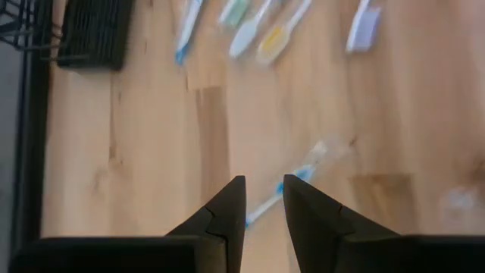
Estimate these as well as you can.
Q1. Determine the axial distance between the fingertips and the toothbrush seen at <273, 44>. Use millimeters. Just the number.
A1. 122

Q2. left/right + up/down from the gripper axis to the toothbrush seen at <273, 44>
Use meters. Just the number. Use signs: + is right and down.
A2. (+0.014, -0.060)

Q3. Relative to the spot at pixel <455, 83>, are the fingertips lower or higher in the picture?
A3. lower

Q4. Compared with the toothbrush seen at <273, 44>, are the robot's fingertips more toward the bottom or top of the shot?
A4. bottom

